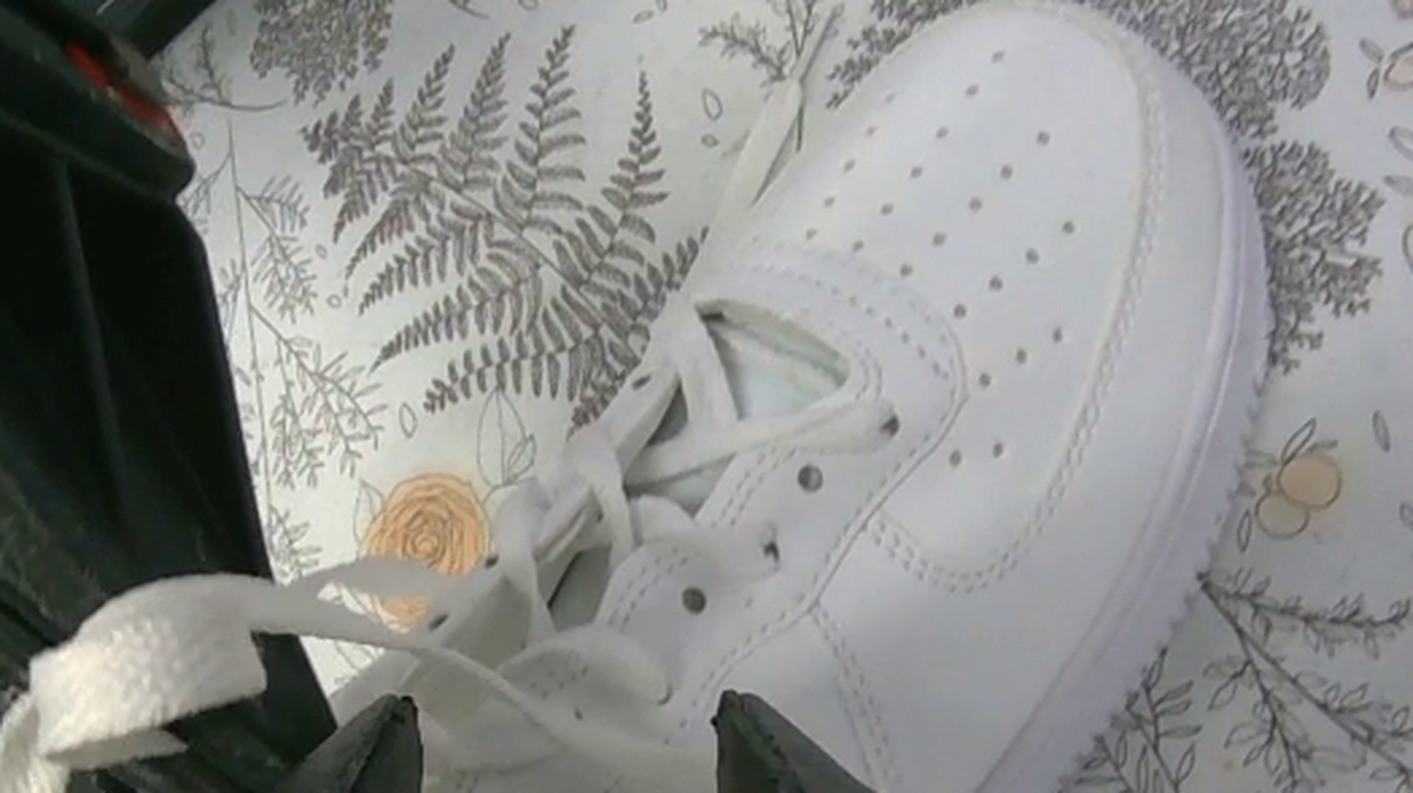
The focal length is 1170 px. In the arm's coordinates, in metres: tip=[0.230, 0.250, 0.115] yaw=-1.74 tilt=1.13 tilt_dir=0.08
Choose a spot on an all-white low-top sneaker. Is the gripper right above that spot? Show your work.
All-white low-top sneaker: at (875, 519)
Spot straight below the gripper: (629, 725)
Error right in the picture ≈ 0.030 m
Error up in the picture ≈ 0.031 m
Picture right, in the arm's axes = (cos(yaw), sin(yaw)) = (cos(-1.74), sin(-1.74)) = (-0.168, -0.986)
Picture up, in the arm's axes = (-sin(yaw), cos(yaw)) = (0.986, -0.168)
Move = error right × picture right + error up × picture up = 0.030 × (-0.168, -0.986) + 0.031 × (0.986, -0.168) = (0.026, -0.035) m
New position = tip + move = (0.230, 0.250) + (0.026, -0.035) = (0.256, 0.215) m
Distance to move = √(0.026² + (-0.035)²) = 0.044 m
Lined up (within 0.02 m)? 0.044 ≥ 0.02, so no
